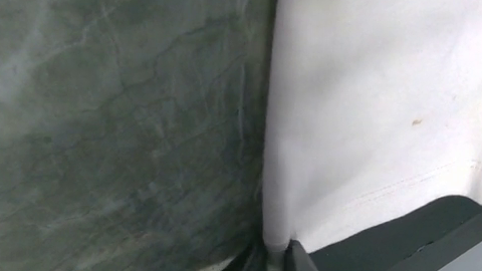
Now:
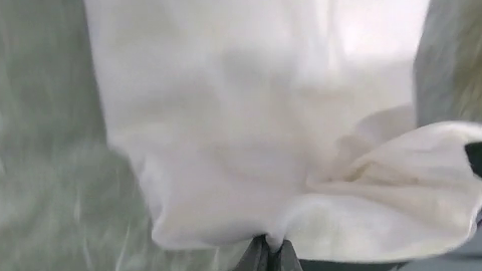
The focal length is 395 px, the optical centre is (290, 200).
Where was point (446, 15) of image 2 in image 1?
out of view
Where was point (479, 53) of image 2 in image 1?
out of view
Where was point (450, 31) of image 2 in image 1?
out of view
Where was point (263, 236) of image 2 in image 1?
on the gripper
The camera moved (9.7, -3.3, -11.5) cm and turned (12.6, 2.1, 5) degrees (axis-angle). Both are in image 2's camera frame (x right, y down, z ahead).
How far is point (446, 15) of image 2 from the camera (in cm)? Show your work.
Same point in image 1: out of view, so can't triangulate
Depth ≈ 31.6 cm
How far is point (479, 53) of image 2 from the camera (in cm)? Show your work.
Same point in image 1: out of view, so can't triangulate
Depth ≈ 36.8 cm
